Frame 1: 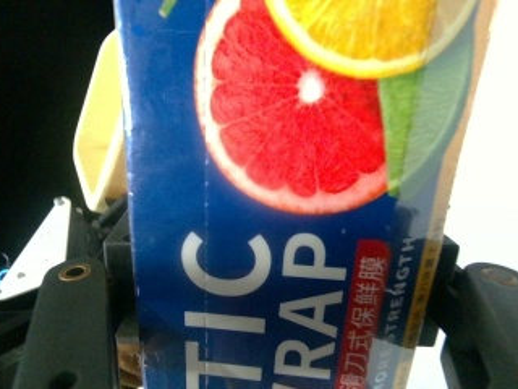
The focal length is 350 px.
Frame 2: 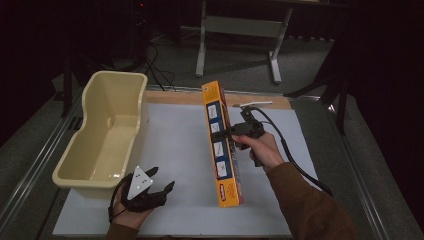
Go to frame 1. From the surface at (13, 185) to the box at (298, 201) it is 1236 millimetres.
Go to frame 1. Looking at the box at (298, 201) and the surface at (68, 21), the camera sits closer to the box at (298, 201).
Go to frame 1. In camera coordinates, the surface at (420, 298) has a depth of 70 millimetres.
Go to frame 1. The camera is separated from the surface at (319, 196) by 64 millimetres.
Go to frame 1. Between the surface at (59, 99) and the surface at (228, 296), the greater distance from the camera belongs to the surface at (59, 99).
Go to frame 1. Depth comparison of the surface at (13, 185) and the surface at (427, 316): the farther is the surface at (13, 185).
